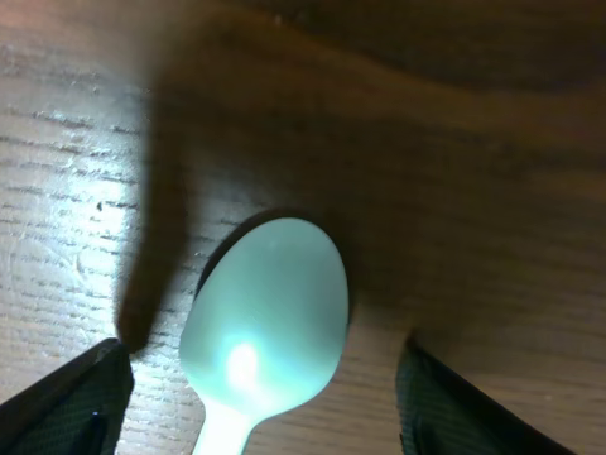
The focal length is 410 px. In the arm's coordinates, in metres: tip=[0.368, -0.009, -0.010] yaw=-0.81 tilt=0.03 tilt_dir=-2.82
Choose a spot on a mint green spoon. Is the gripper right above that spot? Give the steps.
Mint green spoon: pixel (263, 340)
Where the gripper would land: (256, 376)
Offset right in the picture ≈ 0.002 m
Offset up in the picture ≈ 0.016 m
Picture right, in the arm's axes = (cos(yaw), sin(yaw)) = (cos(-0.81), sin(-0.81)) = (0.689, -0.724)
Picture up, in the arm's axes = (-sin(yaw), cos(yaw)) = (0.724, 0.689)
Move = offset right * picture right + offset up * picture up = 0.002 * (0.689, -0.724) + 0.016 * (0.724, 0.689) = (0.013, 0.010) m
Goal = tip + move = (0.368, -0.009) + (0.013, 0.010) = (0.381, 0.001) m
Distance to move = sqrt(0.013^2 + 0.010^2) = 0.016 m
Lined up (within 0.02 m)? 0.016 < 0.02, so yes
